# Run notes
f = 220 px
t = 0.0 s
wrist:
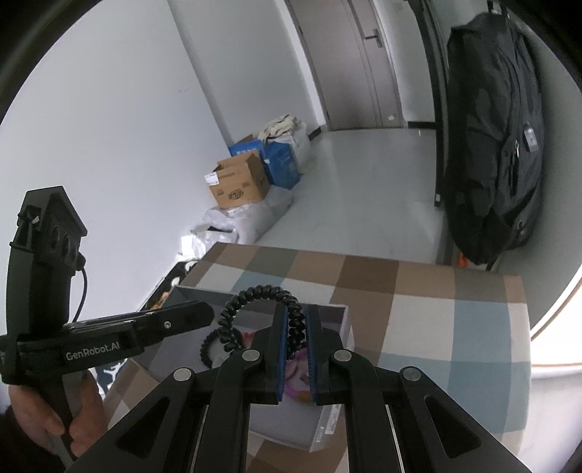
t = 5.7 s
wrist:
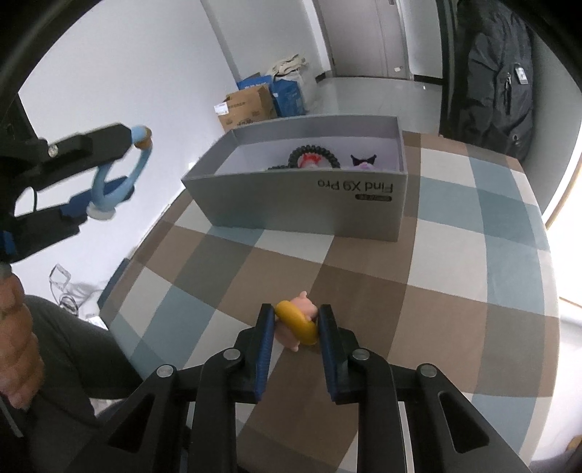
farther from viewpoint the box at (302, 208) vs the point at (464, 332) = box at (302, 208)
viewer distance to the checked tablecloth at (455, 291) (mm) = 126
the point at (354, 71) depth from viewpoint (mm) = 1763
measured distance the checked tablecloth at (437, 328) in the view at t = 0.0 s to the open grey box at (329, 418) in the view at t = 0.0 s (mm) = 123
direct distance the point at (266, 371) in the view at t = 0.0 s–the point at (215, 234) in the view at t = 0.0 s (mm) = 1083
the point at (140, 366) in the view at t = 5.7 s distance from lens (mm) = 146
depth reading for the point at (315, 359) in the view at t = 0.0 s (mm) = 79
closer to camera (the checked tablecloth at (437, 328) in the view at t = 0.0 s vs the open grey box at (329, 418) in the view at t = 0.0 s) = open grey box
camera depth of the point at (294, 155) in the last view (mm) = 204
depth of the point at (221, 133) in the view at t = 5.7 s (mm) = 1090
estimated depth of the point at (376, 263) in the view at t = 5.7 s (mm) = 156
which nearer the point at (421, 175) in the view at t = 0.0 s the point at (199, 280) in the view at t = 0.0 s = point at (199, 280) in the view at t = 0.0 s
